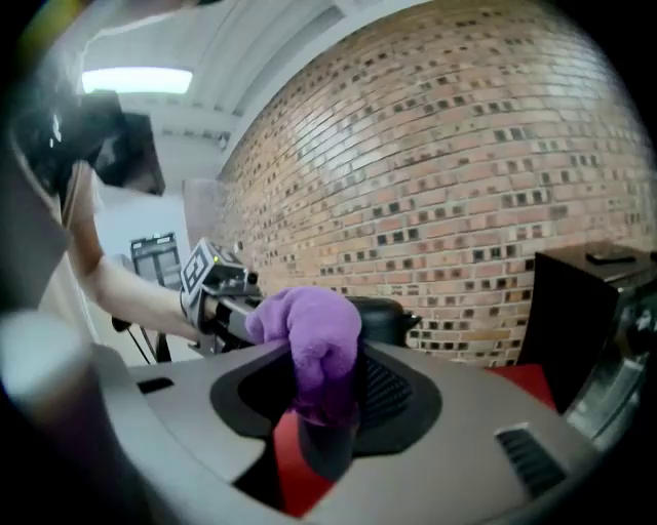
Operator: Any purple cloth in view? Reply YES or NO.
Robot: YES.
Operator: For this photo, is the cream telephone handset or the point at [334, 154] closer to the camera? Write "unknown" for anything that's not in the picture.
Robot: unknown
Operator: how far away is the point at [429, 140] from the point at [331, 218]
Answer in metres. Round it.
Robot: Straight-line distance, the point at [331, 218] to the point at [429, 140]: 0.59 m.
